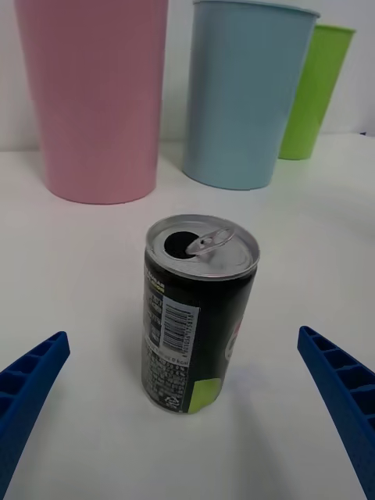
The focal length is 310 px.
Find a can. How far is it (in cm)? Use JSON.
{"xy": [198, 314], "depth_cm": 13.0}
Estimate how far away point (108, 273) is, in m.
0.28
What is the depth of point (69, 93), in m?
0.31
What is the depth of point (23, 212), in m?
0.36
